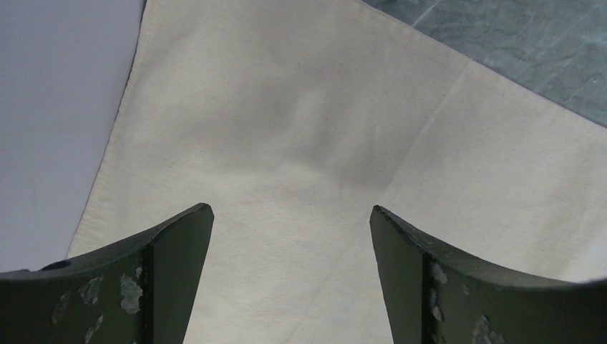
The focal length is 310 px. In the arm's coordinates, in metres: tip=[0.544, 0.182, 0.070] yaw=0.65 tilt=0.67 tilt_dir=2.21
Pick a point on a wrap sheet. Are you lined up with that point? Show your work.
Wrap sheet: at (306, 115)
Spot straight below the gripper: (292, 183)
Error right in the picture: about 0.009 m
Error up in the picture: about 0.043 m
Picture right, in the arm's axes = (cos(yaw), sin(yaw)) = (cos(0.65), sin(0.65)) = (0.796, 0.605)
Picture up, in the arm's axes = (-sin(yaw), cos(yaw)) = (-0.605, 0.796)
Move = error right * picture right + error up * picture up = 0.009 * (0.796, 0.605) + 0.043 * (-0.605, 0.796) = (-0.019, 0.040) m
Target = tip + move = (0.544, 0.182) + (-0.019, 0.040) = (0.525, 0.222) m
Length of the move = sqrt((-0.019)^2 + 0.040^2) = 0.044 m
Lined up (within 0.02 m)? 0.044 >= 0.02, so no
